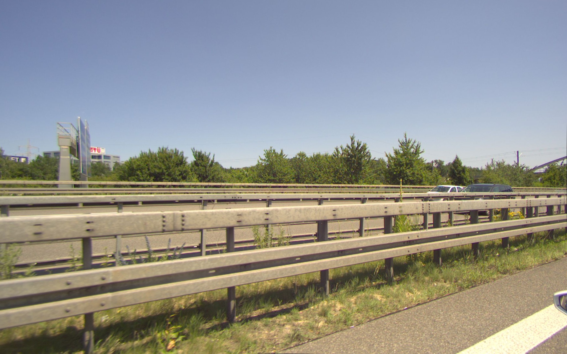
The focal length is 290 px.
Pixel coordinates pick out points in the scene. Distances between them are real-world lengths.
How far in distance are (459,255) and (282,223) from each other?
14.9 feet

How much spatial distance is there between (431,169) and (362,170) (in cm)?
1429

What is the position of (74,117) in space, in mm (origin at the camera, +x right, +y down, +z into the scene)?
(-18402, -5153, 25395)

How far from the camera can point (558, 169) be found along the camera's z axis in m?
62.9

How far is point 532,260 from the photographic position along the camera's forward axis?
562cm

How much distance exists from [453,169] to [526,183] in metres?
22.3

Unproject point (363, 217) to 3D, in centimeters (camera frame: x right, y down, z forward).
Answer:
(109, 52, 410)

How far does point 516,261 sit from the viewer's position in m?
5.55

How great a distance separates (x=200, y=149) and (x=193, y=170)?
3319 mm

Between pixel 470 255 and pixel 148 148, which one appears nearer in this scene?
pixel 470 255

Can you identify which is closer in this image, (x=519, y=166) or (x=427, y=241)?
(x=427, y=241)

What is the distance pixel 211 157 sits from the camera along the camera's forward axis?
4317 cm

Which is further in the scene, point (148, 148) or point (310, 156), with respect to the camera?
point (310, 156)

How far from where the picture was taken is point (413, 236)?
4.31m

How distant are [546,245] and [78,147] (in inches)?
1198

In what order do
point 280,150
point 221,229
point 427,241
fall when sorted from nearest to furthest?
point 221,229 → point 427,241 → point 280,150

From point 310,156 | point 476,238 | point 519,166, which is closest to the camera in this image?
point 476,238

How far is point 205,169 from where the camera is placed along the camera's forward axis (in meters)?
42.2

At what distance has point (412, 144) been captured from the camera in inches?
1520

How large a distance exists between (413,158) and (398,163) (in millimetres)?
2046

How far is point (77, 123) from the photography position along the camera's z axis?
24.9 meters

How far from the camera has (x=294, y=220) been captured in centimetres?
347

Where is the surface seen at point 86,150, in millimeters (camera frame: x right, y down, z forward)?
(-21594, -3050, 31542)
